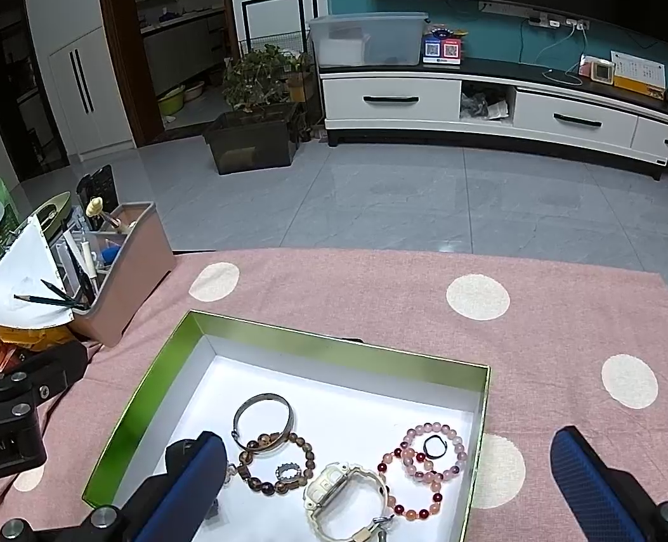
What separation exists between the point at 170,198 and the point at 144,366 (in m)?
1.458

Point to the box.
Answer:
(464, 480)

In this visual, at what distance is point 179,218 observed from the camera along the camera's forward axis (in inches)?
60.15

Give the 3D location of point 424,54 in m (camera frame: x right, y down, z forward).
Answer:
(0.354, -0.960, 1.487)

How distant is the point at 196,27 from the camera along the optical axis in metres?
2.833

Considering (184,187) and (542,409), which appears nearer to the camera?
(542,409)

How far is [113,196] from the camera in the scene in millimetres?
490

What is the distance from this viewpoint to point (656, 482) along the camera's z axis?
0.217 meters

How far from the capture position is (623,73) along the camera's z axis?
4.471 ft

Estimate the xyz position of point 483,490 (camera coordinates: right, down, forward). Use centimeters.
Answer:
(11.5, 17.4, 25.9)

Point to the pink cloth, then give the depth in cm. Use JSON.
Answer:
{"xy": [556, 328], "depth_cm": 36.7}

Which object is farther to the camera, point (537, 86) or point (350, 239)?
point (537, 86)

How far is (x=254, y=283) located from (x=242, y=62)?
1.629 metres

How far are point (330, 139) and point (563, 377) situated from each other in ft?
5.471

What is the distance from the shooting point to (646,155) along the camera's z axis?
1.367 metres

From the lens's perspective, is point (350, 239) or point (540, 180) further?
point (540, 180)

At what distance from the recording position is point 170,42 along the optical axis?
2.569 m

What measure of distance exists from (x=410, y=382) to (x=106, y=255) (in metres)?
0.429

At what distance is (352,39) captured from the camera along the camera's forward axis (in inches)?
57.30
